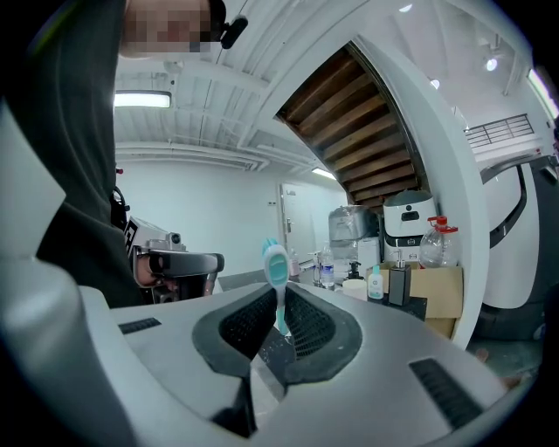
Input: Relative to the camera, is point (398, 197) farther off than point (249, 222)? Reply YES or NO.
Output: NO
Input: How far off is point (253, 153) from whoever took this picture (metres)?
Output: approx. 2.40 m
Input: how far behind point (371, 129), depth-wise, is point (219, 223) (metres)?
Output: approx. 1.05 m
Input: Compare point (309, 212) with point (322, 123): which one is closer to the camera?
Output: point (322, 123)
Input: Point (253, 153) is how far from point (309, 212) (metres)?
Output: approx. 2.07 m
